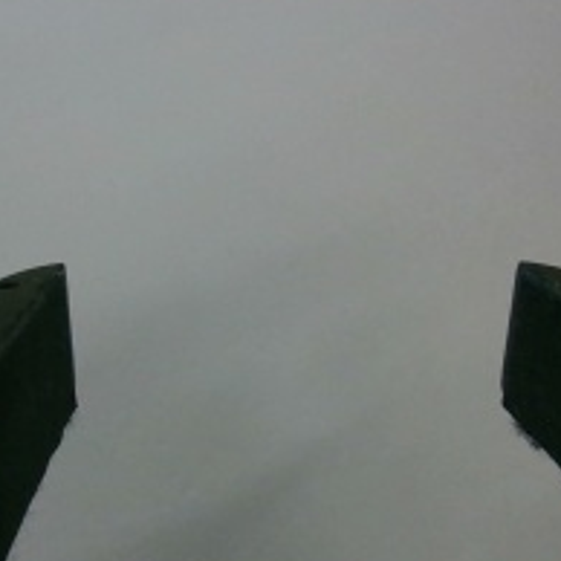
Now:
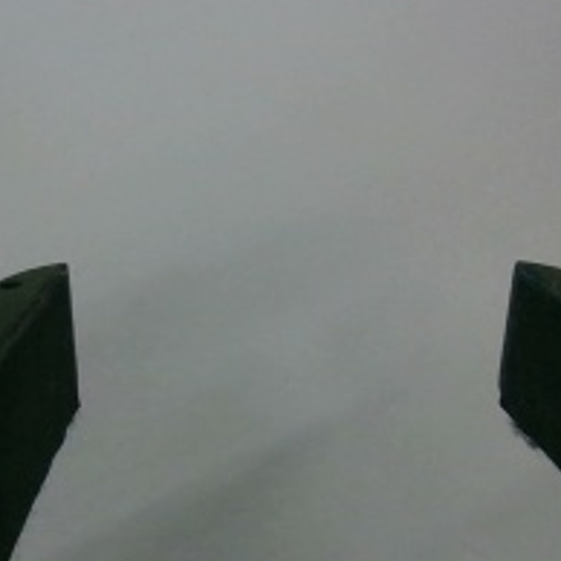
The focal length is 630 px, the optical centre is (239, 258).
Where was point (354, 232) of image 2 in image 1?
[270, 316]
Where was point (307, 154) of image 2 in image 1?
[228, 230]
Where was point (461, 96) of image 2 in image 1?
[391, 165]
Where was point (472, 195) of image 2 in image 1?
[396, 272]
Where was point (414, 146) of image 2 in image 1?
[340, 219]
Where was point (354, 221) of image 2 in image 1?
[271, 303]
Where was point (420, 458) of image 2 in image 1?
out of view
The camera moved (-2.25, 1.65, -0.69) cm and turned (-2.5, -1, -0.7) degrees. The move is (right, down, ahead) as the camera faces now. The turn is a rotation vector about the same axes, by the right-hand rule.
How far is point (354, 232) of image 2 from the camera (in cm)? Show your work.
In image 1: (270, 316)
Lens distortion: small
With the camera's turn undone = (270, 316) rotated by (2.5, 1, 0.7) degrees = (280, 289)
Shift in x = 280 − 354 = -74 px
Pixels from centre = 280 − 239 = 41 px
Depth = (focal length × move right − pixels from centre × move ahead) / shift = (630 × (-2.25) − 41 × (-0.69)) / (-74) = (-1417.5 − (-28.29)) / (-74) = -1389.21 / (-74) = 18.8 cm
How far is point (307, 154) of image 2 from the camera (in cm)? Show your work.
In image 1: (228, 230)
Lens distortion: small
With the camera's turn undone = (228, 230) rotated by (2.5, 1, 0.7) degrees = (239, 202)
Shift in x = 239 − 307 = -68 px
Pixels from centre = 239 − 239 = 0 px
Depth = (focal length × move right − pixels from centre × move ahead) / shift = (630 × (-2.25) − 0 × (-0.69)) / (-68) = (-1417.5 − 0) / (-68) = -1417.5 / (-68) = 20.8 cm
